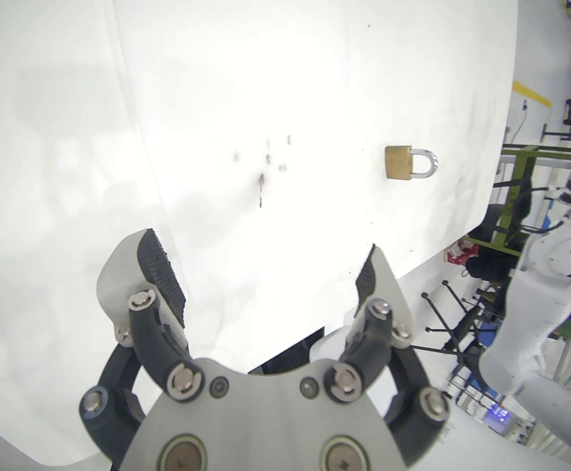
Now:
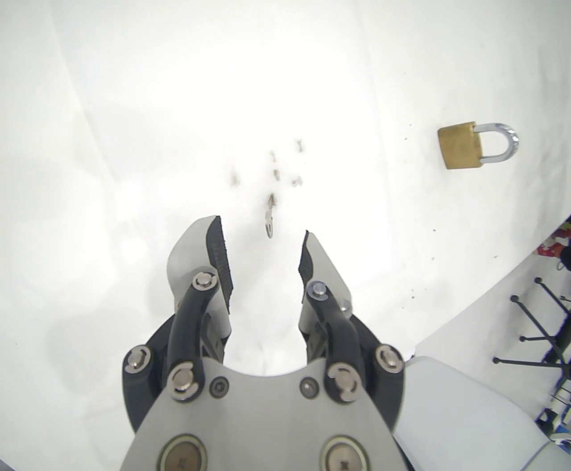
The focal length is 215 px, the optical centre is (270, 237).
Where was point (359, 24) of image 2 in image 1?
[346, 52]
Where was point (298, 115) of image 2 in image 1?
[291, 115]
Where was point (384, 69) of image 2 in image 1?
[357, 92]
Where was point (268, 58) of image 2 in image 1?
[277, 63]
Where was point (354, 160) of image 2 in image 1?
[325, 159]
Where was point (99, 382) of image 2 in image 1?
[90, 321]
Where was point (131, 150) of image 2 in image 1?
[156, 114]
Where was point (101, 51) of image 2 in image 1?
[143, 21]
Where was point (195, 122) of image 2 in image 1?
[212, 102]
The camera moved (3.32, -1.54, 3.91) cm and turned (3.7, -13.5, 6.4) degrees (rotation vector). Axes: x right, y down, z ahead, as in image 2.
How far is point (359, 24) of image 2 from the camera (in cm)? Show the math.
Same point in image 1: (346, 52)
Lens distortion: too large to triangulate
Depth: about 15.6 cm
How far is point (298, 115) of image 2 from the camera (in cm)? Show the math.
Same point in image 1: (291, 115)
Lens distortion: small
With the camera's turn undone = (291, 115) rotated by (-3.7, 13.5, -6.4) degrees = (329, 123)
Shift in x = 329 - 298 = 31 px
Pixels from centre = 329 - 270 = 59 px
Depth = (focal length * move right - pixels from centre * move ahead) / shift = (215 * 3.32 - 59 * 3.91) / 31 = (713.8 - 230.69) / 31 = 483.11 / 31 = 15.6 cm
